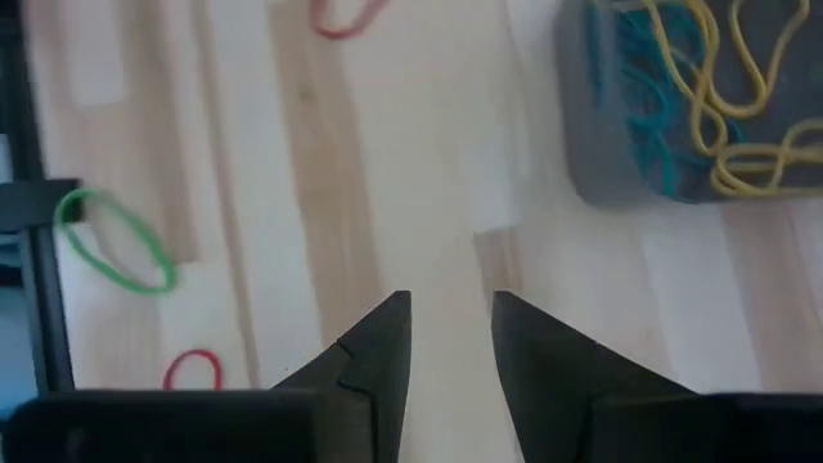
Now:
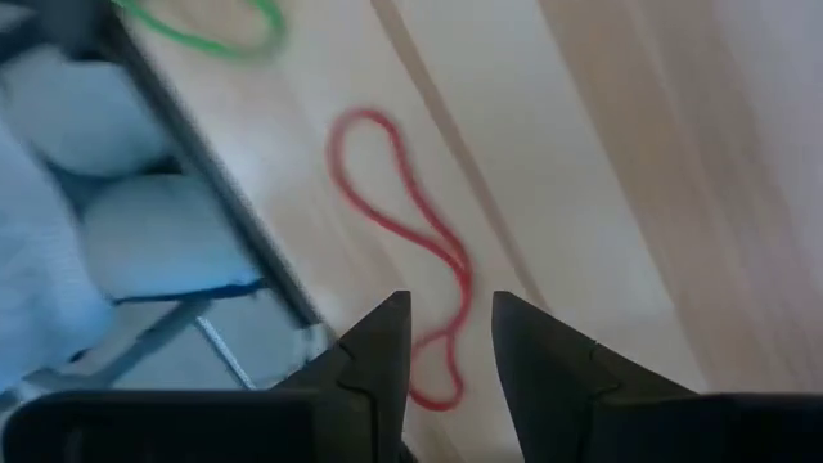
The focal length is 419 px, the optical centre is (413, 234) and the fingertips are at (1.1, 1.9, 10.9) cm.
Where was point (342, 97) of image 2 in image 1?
[191, 337]
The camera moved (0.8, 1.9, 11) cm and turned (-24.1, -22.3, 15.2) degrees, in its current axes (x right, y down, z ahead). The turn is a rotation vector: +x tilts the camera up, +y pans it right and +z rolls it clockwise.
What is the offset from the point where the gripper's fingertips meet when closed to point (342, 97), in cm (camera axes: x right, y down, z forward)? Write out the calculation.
Same point in image 1: (191, 337)
Lens distortion: small
Without the rotation = (191, 337) rotated by (24.1, 22.3, -15.2) degrees = (383, 184)
Disparity in y = 184 - 97 = 87 px
Pixels from centre = 184 - 234 = -50 px
Depth = (focal length * move down - pixels from centre * move ahead) / disparity = (419 * 1.9 - (-50) * 11) / 87 = (796.1 - (-550)) / 87 = 1346.1 / 87 = 15.5 cm
Right of the camera = (x - centre x) * depth / focal length = (342 - 413) * 15.5 / 419 = -2.6 cm
Down from the camera = (y - centre y) * depth / focal length = (97 - 234) * 15.5 / 419 = -5.1 cm
From the fingertips = (right, down, depth) - fingertips = (-2.6, -5.1, 15.5) - (1.1, 1.9, 10.9) = (-3.7, -7.0, 4.6) cm
If I closed now, would that point be between the fingertips? no
